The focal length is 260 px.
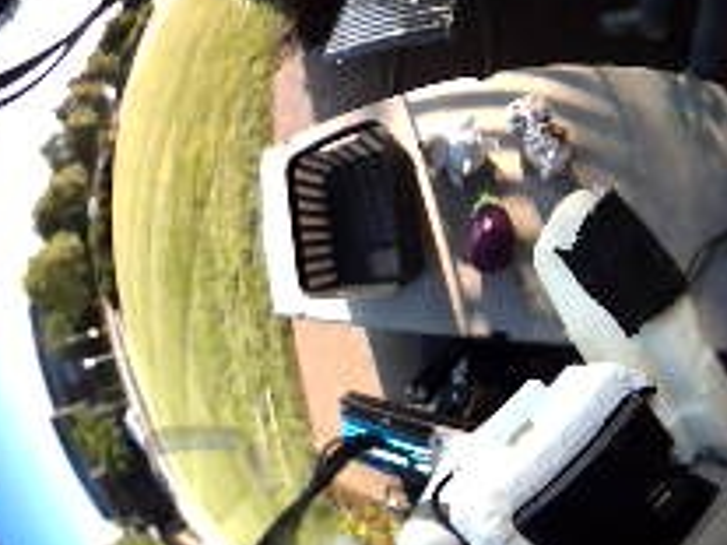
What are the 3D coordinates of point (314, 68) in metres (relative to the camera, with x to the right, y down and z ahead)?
(-0.321, -1.243, 1.400)

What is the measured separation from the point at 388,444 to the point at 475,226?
19.01 inches

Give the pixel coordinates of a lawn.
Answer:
[184,205]

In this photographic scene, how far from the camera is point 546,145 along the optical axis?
374 millimetres

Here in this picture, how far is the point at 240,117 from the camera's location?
188.9cm

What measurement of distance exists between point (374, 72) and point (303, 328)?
5.048 feet

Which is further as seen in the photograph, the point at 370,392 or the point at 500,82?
the point at 370,392

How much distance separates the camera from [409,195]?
1.825 ft

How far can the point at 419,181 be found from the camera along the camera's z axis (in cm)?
59.3

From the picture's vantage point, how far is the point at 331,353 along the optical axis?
1.585 metres

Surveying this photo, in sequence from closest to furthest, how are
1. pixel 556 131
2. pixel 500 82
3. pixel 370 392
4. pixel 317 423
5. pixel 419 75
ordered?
pixel 556 131, pixel 500 82, pixel 419 75, pixel 370 392, pixel 317 423

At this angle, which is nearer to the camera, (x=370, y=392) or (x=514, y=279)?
(x=514, y=279)

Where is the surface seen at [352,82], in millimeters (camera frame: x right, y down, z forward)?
(-75, -1005, 1253)

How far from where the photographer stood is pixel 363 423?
1.755ft

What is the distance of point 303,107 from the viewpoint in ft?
4.828

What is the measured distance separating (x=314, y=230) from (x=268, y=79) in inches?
67.33

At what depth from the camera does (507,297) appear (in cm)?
50.9

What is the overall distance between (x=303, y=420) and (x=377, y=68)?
2.317m
